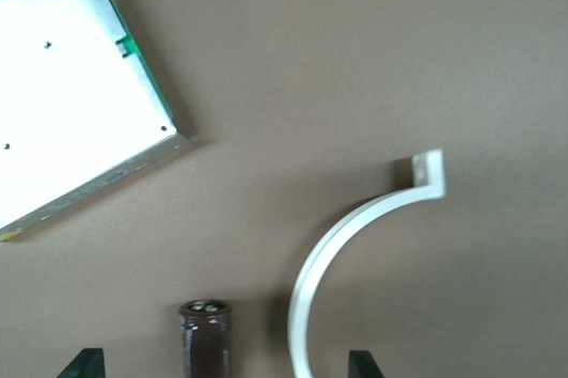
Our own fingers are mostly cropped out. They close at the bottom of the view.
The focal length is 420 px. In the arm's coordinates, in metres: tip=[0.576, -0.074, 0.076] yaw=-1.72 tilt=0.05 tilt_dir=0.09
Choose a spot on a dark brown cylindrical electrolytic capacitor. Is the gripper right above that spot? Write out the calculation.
Dark brown cylindrical electrolytic capacitor: at (204, 318)
Where the gripper would land: (236, 314)
Offset right in the image: about -0.016 m
Offset up in the image: about 0.005 m
Image right, in the arm's axes = (cos(yaw), sin(yaw)) = (cos(-1.72), sin(-1.72)) = (-0.149, -0.989)
Image up, in the arm's axes = (-sin(yaw), cos(yaw)) = (0.989, -0.149)
Move = offset right * image right + offset up * image up = -0.016 * (-0.149, -0.989) + 0.005 * (0.989, -0.149) = (0.007, 0.015) m
New position = tip + move = (0.576, -0.074) + (0.007, 0.015) = (0.583, -0.059) m
Distance to move = sqrt(0.007^2 + 0.015^2) = 0.017 m
Lined up (within 0.02 m)? 0.017 < 0.02, so yes
